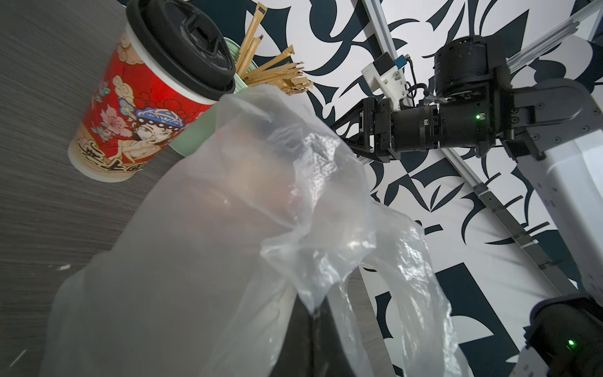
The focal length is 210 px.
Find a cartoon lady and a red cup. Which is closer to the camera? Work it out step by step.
Cartoon lady: pixel (158, 123), depth ≈ 18.5 cm
Red cup: pixel (168, 76), depth ≈ 15.5 cm
Depths: 15.5 < 18.5
Closer: red cup
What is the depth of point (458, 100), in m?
0.26
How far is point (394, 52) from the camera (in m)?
0.58
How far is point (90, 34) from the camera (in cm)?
30.4
